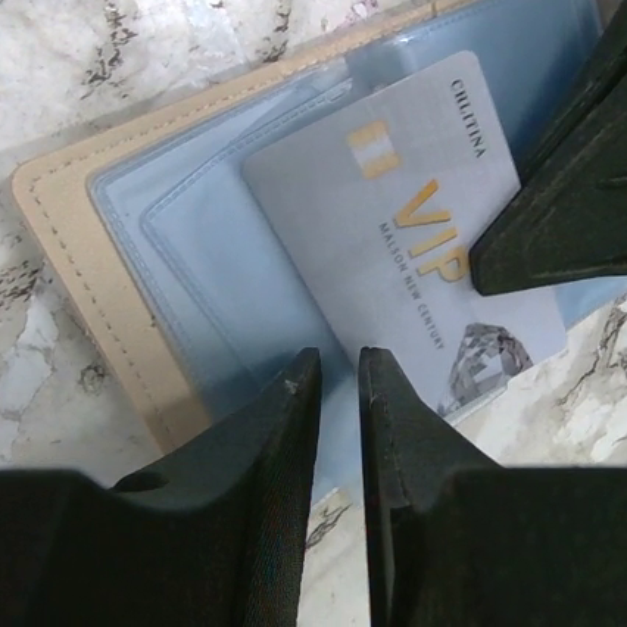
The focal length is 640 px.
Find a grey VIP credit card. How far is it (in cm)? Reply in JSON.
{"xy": [404, 230], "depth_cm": 14.7}
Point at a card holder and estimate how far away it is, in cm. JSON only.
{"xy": [58, 215], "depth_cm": 11.8}
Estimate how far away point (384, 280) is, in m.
0.150
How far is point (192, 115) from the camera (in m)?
0.129
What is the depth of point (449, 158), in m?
0.146
